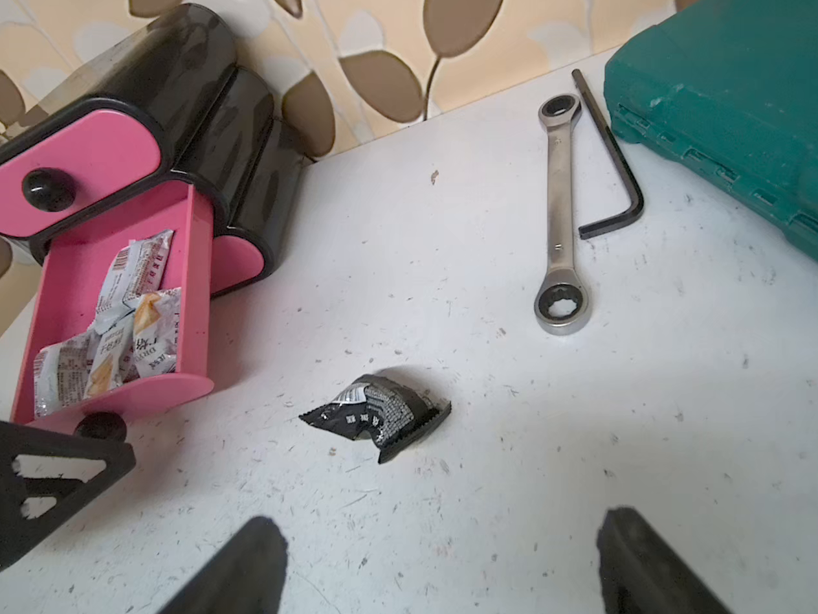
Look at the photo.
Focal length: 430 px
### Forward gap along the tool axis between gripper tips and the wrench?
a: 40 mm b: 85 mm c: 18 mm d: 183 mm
d

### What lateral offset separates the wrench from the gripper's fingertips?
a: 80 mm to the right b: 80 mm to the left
a

